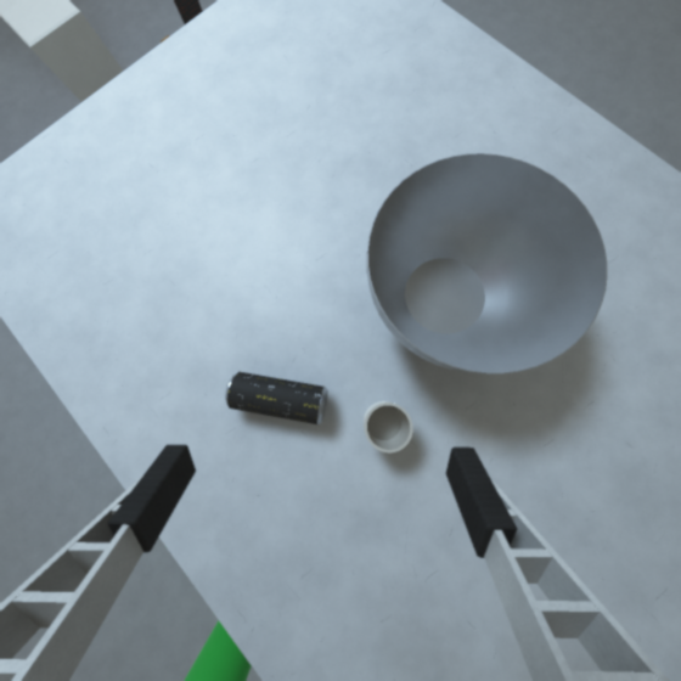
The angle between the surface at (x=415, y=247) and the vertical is 44 deg.
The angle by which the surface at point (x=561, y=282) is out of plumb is 18 deg.
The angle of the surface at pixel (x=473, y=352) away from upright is 38 deg.
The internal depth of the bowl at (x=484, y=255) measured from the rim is 129mm.
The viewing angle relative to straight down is 10 deg.
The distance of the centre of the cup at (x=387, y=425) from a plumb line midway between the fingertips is 63mm.
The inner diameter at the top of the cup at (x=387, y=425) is 54mm.
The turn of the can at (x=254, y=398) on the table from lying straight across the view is 10 deg.
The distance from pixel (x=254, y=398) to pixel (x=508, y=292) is 387mm.
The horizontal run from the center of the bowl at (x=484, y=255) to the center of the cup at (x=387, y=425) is 213mm.
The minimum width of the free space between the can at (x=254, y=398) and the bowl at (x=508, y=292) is 120mm.
